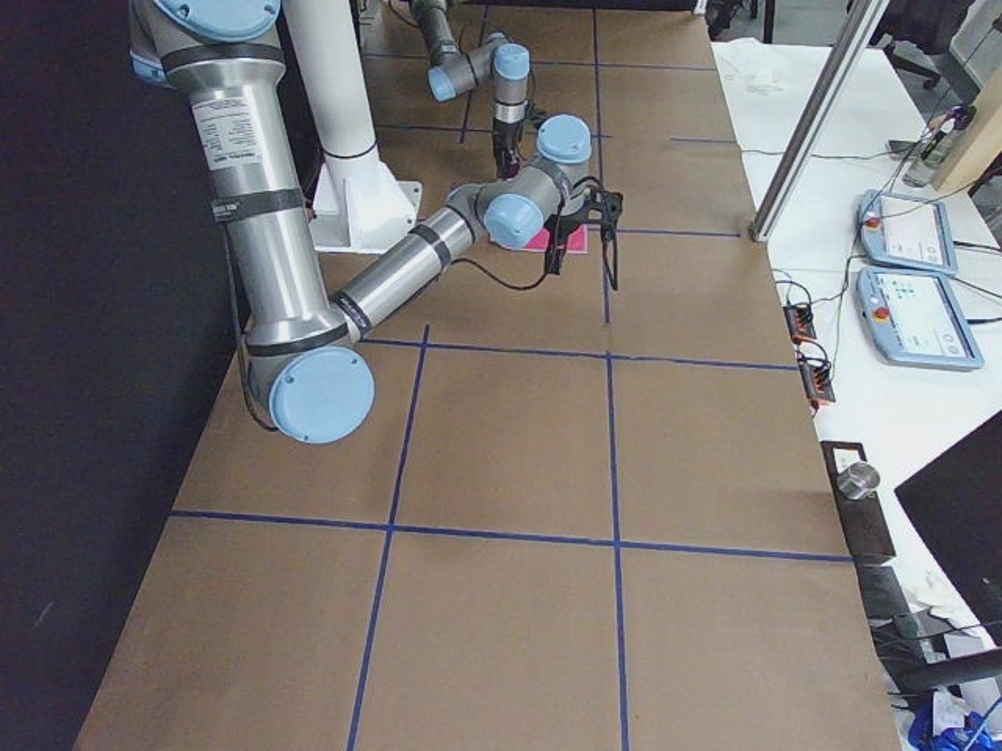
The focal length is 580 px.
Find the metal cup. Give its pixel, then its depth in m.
(860, 479), 1.096 m
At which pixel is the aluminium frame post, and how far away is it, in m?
(857, 28), 1.023 m
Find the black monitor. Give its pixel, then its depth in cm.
(954, 506), 89.0 cm
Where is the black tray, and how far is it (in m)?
(863, 528), 1.061 m
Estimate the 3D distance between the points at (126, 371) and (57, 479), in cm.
21.6
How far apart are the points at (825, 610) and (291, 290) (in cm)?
95.0
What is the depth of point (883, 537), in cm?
105.1
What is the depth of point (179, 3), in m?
0.503
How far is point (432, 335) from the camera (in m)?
1.266
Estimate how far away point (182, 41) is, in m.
0.533
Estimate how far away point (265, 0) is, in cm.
53.9
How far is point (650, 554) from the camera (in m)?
1.000
